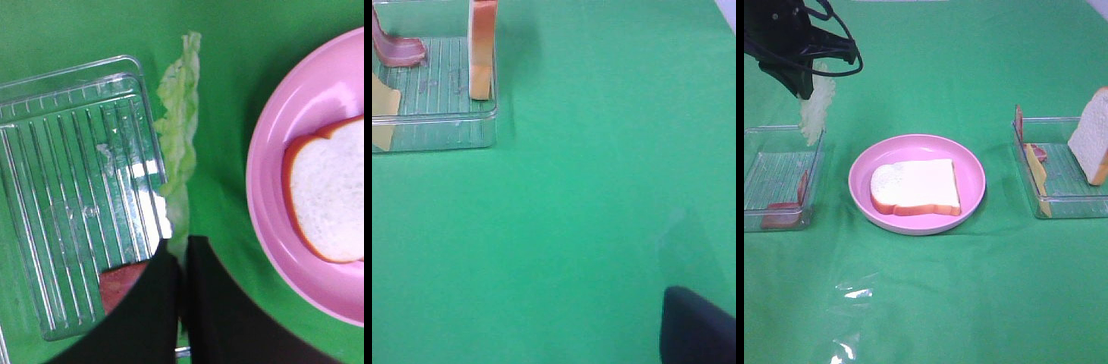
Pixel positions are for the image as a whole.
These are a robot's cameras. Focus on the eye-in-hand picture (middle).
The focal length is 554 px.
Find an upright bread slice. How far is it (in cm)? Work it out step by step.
Pixel: (480, 47)
Opposite edges: (469, 49), (493, 50)
Span in the image = sqrt((493 - 469)^2 + (50 - 49)^2) = 24 px
Real span ≈ 1.8 cm
Depth = focal length * real span / span in the image = 554 * 1.8 / 24 = 41.6 cm
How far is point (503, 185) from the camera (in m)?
0.41
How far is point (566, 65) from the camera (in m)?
0.48
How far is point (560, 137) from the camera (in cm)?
43.7
